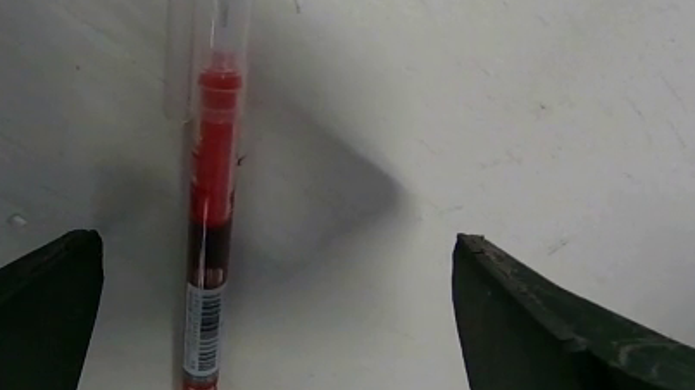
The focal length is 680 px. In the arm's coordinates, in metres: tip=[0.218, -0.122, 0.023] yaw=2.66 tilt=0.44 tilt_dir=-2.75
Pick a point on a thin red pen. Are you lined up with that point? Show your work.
Thin red pen: at (211, 220)
Spot straight below the gripper: (258, 213)
Error right in the picture ≈ -0.013 m
Error up in the picture ≈ 0.007 m
Picture right, in the arm's axes = (cos(yaw), sin(yaw)) = (cos(2.66), sin(2.66)) = (-0.886, 0.463)
Picture up, in the arm's axes = (-sin(yaw), cos(yaw)) = (-0.463, -0.886)
Move = error right × picture right + error up × picture up = -0.013 × (-0.886, 0.463) + 0.007 × (-0.463, -0.886) = (0.008, -0.012) m
Target = tip + move = (0.218, -0.122) + (0.008, -0.012) = (0.226, -0.134) m
Distance to move = √(0.008² + (-0.012)²) = 0.014 m
Lined up (within 0.02 m)? 0.014 < 0.02, so yes
